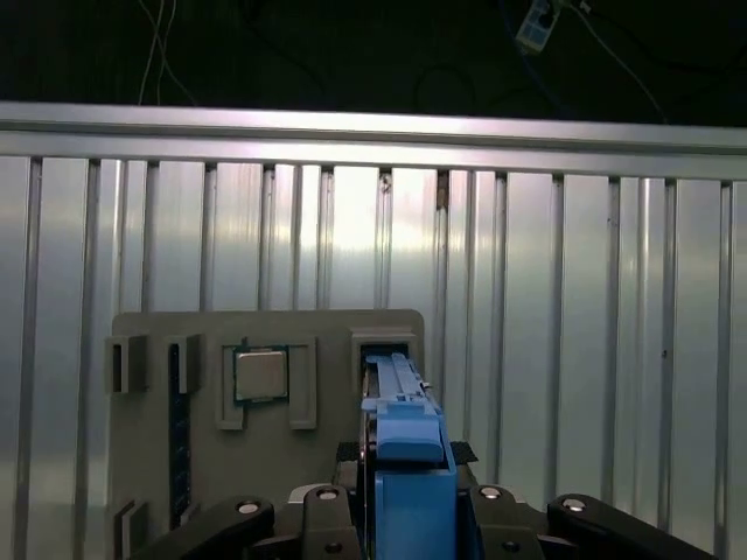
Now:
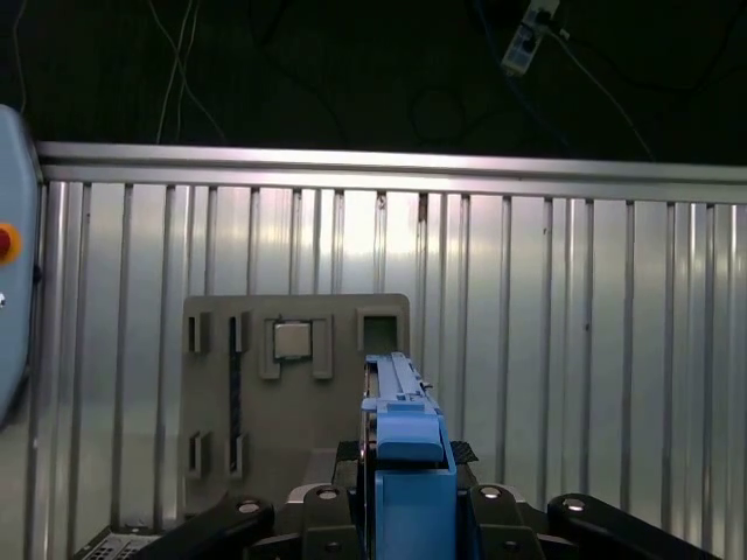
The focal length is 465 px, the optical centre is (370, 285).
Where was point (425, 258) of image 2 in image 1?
[445, 262]
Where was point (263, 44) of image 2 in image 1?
[251, 20]
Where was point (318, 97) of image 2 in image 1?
[312, 78]
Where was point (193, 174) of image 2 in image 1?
[125, 144]
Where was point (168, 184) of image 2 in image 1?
[91, 158]
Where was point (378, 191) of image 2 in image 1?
[381, 168]
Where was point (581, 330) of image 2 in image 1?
[659, 359]
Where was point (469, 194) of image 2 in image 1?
[506, 171]
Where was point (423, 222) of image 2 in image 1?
[442, 211]
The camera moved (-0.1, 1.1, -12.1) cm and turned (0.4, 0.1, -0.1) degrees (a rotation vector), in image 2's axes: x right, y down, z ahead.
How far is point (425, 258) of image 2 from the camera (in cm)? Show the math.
Match in image 1: (445, 262)
Lens distortion: small
Without the rotation = (445, 262) rotated by (-0.4, -0.1, 0.1) degrees = (444, 265)
Parallax in x = 444 − 425 = 19 px
Pixels from centre = 444 − 370 = 74 px
Depth = (focal length × move right − pixels from centre × move ahead) ÷ parallax = (465 × (-0.1) − 74 × (-12.1)) ÷ 19 = (-46.5 − (-895.4)) ÷ 19 = 848.9 ÷ 19 = 44.7 cm
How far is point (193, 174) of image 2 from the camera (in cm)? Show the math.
Match in image 1: (125, 144)
Lens distortion: small
Without the rotation = (125, 144) rotated by (-0.4, -0.1, 0.1) degrees = (125, 147)
Parallax in x = 125 − 193 = -68 px
Pixels from centre = 125 − 370 = -245 px
Depth = (focal length × move right − pixels from centre × move ahead) ÷ parallax = (465 × (-0.1) − (-245) × (-12.1)) ÷ (-68) = (-46.5 − 2964.5) ÷ (-68) = -3011 ÷ (-68) = 44.3 cm
